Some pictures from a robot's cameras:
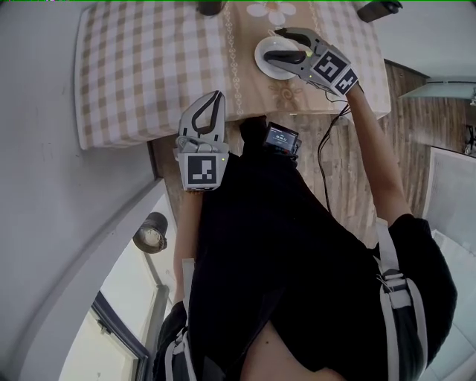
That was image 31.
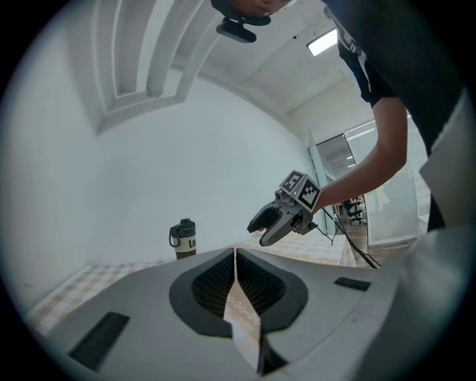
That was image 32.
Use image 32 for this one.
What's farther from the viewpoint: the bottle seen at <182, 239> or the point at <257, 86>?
point at <257, 86>

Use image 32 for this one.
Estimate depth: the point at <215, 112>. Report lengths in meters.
0.903

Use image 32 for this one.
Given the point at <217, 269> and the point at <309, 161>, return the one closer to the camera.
point at <217, 269>

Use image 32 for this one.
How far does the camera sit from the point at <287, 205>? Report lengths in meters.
0.253

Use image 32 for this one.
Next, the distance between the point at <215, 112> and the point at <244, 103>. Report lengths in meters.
0.596

